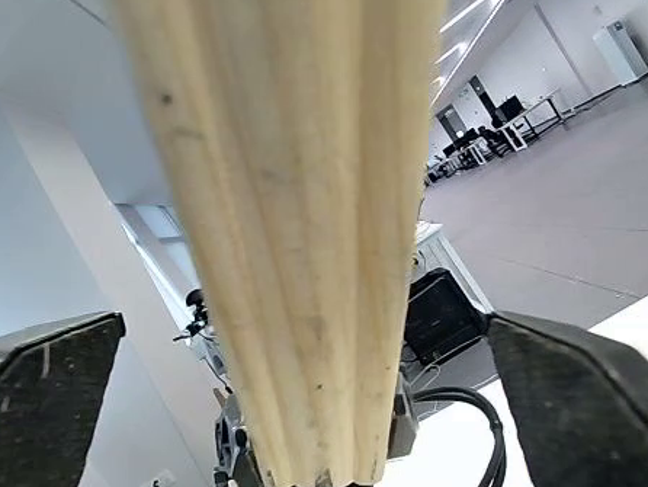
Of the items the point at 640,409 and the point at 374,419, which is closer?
the point at 640,409

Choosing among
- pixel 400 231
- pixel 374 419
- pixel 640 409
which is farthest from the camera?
pixel 374 419

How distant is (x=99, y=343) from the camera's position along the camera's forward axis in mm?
86

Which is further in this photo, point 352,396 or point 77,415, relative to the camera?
point 352,396

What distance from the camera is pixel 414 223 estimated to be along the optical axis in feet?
0.281

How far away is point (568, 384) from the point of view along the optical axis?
0.068 meters

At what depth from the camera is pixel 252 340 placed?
9.5 cm

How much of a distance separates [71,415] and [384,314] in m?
0.063

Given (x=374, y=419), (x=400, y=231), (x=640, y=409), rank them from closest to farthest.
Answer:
(x=640, y=409) < (x=400, y=231) < (x=374, y=419)

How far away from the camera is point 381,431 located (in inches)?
4.74

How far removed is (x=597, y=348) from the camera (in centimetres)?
6.9

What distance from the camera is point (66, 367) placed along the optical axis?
0.074 metres

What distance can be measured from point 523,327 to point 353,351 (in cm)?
3.6

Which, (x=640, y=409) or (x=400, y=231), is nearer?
(x=640, y=409)

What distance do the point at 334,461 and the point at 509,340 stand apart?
2.66 inches

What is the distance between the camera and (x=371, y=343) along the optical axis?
100 millimetres

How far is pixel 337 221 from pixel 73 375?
55 mm

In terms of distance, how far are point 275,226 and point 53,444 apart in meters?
0.051

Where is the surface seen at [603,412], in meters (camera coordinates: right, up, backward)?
(0.039, -0.023, -0.060)

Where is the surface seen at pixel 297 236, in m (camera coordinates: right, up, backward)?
(-0.005, 0.001, -0.081)

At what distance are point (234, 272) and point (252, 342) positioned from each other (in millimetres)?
19

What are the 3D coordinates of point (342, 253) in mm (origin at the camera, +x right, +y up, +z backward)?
(3, -2, -85)

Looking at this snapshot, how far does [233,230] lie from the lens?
80mm
